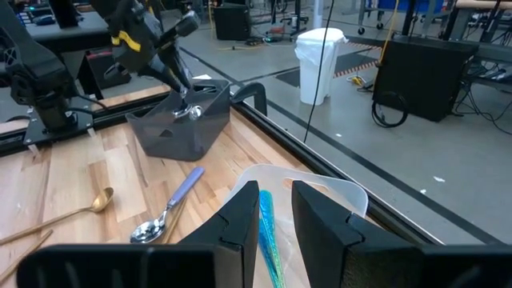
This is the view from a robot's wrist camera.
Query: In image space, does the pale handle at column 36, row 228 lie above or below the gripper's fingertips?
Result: below
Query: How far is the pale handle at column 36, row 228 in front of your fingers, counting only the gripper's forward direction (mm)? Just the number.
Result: 196
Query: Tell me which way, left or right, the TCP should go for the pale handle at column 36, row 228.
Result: left
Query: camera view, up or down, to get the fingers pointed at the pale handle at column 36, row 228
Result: down
